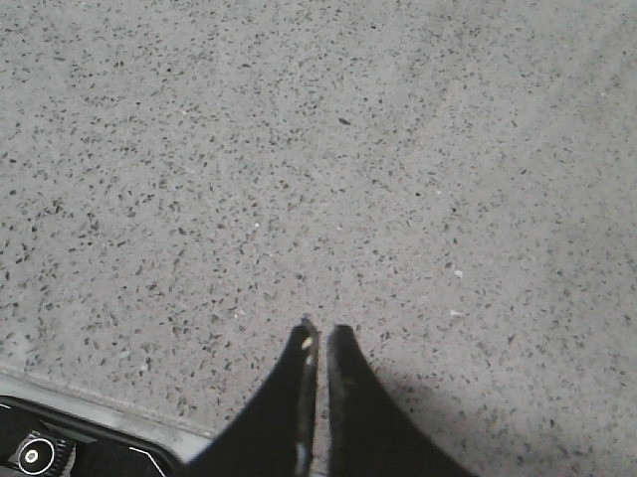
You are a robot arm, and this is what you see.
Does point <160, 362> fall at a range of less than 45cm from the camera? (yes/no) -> yes
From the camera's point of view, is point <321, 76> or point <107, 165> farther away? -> point <321, 76>
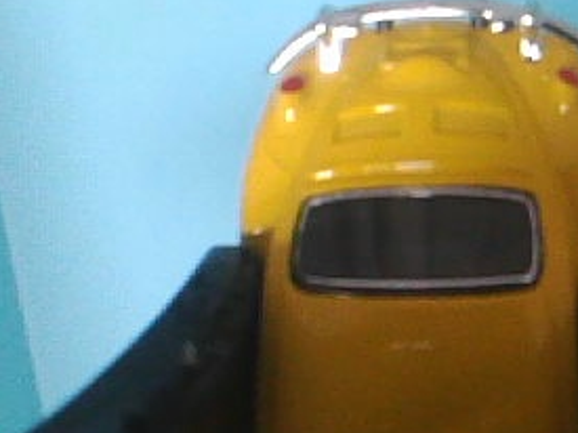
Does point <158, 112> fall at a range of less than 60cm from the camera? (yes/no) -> yes
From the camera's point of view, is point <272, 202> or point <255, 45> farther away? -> point <255, 45>
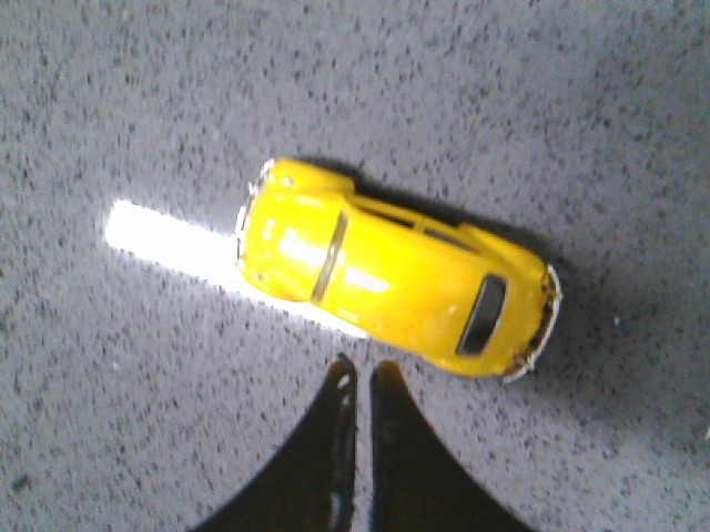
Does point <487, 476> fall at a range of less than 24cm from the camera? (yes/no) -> yes
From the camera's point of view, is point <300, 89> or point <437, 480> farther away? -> point <300, 89>
